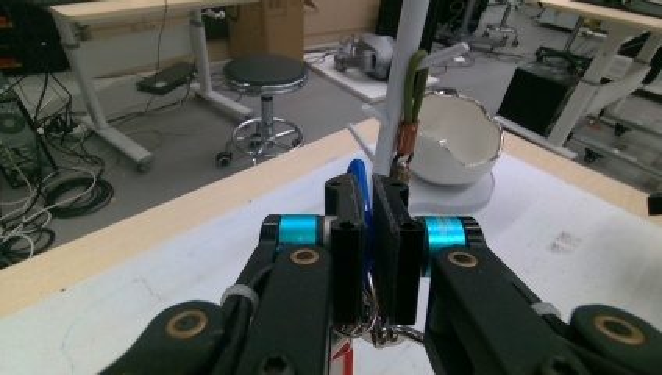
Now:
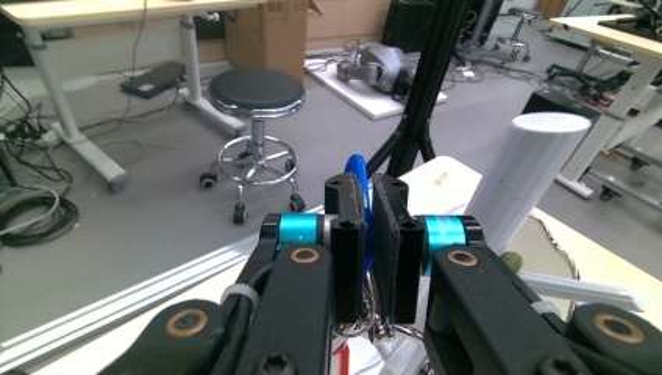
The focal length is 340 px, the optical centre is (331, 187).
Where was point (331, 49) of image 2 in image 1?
[328, 43]
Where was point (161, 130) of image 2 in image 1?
[177, 120]
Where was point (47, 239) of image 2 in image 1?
[90, 211]
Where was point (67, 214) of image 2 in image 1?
[104, 191]
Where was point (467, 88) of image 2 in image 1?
[458, 72]
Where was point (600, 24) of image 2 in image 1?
[572, 0]
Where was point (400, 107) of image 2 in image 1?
[394, 91]
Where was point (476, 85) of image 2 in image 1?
[467, 69]
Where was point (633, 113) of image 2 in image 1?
[607, 81]
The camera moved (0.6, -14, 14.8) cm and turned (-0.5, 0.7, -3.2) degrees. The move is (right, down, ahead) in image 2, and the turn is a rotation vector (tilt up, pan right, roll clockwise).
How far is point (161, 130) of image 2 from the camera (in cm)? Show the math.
Same point in image 1: (177, 120)
Lens distortion: small
Without the rotation = (177, 120) rotated by (0.5, -0.7, 3.2) degrees = (176, 108)
Shift in y = 108 - 130 = -22 px
Pixels from centre = 108 - 187 = -79 px
Depth = (focal length * move down - pixels from centre * move ahead) / shift = (340 * (-14) - (-79) * 14.8) / (-22) = (-4760 - (-1169.2)) / (-22) = -3590.8 / (-22) = 163.2 cm
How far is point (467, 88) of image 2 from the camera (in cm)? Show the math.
Same point in image 1: (458, 72)
Lens distortion: small
Without the rotation = (458, 72) rotated by (0.5, -0.7, 3.2) degrees = (460, 76)
Shift in y = 76 - 88 = -12 px
Pixels from centre = 76 - 187 = -111 px
Depth = (focal length * move down - pixels from centre * move ahead) / shift = (340 * (-14) - (-111) * 14.8) / (-12) = (-4760 - (-1642.8)) / (-12) = -3117.2 / (-12) = 259.8 cm
